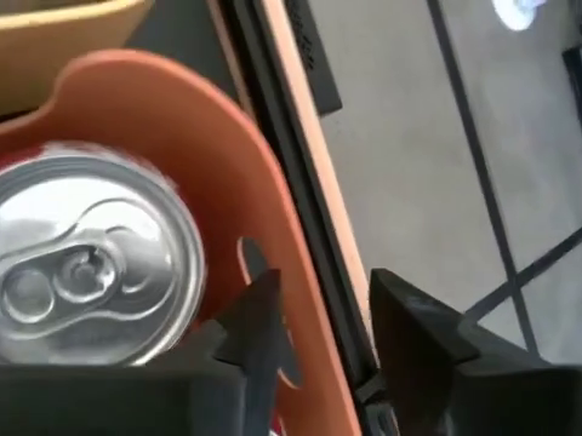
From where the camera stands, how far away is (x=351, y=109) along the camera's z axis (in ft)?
3.71

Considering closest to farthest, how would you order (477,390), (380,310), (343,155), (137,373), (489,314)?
(137,373)
(477,390)
(380,310)
(343,155)
(489,314)

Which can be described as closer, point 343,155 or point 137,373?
point 137,373

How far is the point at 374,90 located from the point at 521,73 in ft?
3.23

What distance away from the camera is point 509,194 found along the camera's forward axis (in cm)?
164.7

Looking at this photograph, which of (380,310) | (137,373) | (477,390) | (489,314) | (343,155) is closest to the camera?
(137,373)

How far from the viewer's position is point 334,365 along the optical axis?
0.396ft

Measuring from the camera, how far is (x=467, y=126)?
142.5 cm

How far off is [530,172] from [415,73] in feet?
2.74

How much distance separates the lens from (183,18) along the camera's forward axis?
22.1cm

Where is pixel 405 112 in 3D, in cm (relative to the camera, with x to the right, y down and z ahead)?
(36.3, -33.7, 125.0)

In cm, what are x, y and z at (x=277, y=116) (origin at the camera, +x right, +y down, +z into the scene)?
(-0.8, -5.9, 22.9)

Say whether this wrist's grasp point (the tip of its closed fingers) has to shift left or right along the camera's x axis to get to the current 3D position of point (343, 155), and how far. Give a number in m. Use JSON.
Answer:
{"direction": "right", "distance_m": 0.138}

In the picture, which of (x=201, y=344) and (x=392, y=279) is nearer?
(x=201, y=344)

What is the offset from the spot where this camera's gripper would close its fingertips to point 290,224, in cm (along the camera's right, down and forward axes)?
(-1.0, -1.7, 1.1)

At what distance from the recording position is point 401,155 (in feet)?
4.03

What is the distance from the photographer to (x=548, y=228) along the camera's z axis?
179.0 cm

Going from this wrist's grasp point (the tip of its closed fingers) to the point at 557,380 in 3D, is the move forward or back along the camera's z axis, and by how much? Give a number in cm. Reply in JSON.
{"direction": "back", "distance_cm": 6.8}

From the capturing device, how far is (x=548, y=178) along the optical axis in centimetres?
181.0

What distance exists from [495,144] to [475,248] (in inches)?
19.85

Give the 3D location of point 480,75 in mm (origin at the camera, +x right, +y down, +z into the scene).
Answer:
(766, -576, 1587)

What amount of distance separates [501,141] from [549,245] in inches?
21.85

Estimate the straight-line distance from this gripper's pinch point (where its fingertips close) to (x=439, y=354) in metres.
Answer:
0.05

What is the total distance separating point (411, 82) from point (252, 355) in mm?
1350

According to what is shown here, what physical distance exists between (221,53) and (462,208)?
130.9 cm

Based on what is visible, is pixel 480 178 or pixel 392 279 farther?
pixel 480 178

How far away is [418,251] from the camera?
1238mm
